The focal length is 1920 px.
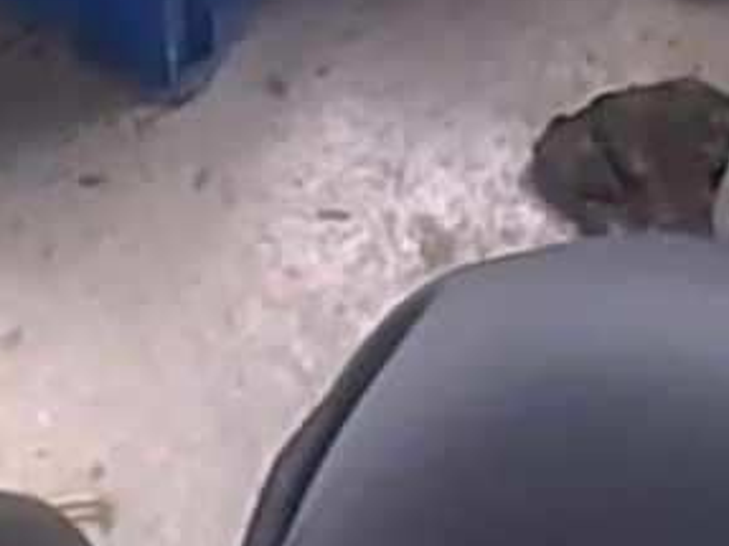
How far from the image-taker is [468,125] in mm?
962

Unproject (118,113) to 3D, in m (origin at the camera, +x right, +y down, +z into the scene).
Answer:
(-0.123, -0.080, 0.951)

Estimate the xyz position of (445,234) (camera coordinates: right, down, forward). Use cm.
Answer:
(3.9, -1.9, 93.2)

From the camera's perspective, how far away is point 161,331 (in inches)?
35.53

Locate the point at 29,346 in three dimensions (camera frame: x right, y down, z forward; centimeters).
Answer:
(-15.8, 3.5, 89.5)

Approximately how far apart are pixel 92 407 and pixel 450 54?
0.26 metres

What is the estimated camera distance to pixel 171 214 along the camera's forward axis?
3.058 feet

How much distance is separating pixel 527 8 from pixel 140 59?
0.667 feet

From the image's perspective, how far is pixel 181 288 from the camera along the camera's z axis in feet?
3.00

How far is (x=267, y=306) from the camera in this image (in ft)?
2.98

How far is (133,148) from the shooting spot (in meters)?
0.95

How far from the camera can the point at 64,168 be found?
938 mm

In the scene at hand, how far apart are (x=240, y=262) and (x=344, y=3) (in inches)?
6.40

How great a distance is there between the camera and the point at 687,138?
0.93 meters

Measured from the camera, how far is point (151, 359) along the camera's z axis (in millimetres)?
895
